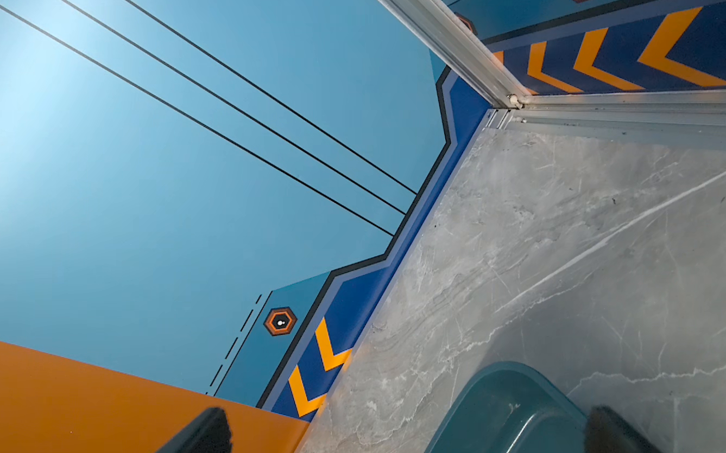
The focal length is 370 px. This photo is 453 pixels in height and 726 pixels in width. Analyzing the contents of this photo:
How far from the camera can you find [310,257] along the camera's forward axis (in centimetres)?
55.6

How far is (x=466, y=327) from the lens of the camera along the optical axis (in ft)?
1.261

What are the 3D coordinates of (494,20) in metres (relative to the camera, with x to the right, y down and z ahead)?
(0.163, -0.238, 0.429)

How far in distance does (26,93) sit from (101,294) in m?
0.223

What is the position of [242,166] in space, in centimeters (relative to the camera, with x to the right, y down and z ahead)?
(-15.4, -7.4, 49.8)

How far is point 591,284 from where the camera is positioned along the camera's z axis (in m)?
0.282

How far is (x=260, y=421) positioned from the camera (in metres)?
0.604

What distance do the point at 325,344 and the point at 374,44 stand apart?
0.429 meters

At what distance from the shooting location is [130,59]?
43.8 cm

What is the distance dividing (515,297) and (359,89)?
332 millimetres

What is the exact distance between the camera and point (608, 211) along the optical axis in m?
0.294

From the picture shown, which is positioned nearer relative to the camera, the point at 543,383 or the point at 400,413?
the point at 543,383

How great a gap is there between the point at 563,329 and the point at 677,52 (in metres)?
0.255

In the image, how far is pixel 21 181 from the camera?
44.3 centimetres

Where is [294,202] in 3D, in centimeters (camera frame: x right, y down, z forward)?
(-9.3, -3.2, 52.8)

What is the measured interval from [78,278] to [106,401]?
0.543ft

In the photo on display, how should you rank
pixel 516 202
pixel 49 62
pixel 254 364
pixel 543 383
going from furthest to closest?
pixel 254 364, pixel 49 62, pixel 516 202, pixel 543 383

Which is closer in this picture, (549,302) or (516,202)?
(549,302)

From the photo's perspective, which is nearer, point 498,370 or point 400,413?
point 498,370

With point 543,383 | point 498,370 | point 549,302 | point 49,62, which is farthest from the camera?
point 49,62

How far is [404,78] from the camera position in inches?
20.54

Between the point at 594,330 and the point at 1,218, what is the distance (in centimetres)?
60.2

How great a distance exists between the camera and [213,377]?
0.564 m
